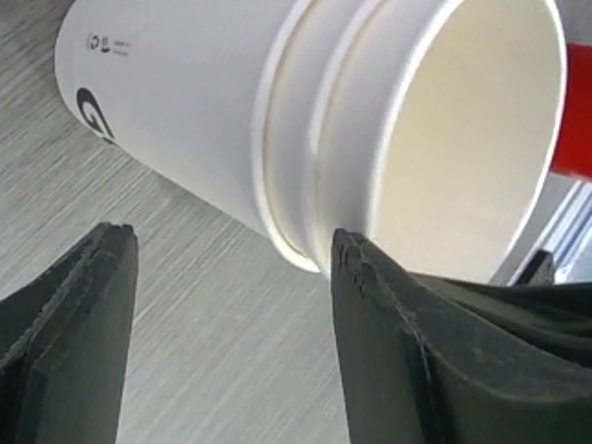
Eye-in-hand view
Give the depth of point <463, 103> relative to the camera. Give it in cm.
About 19.9 centimeters.
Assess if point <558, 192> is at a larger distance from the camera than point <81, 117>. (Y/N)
Y.
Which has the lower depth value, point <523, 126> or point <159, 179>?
Point <523, 126>.
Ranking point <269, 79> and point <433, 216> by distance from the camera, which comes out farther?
Point <433, 216>.
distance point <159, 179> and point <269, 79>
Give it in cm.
About 14.6 centimeters.
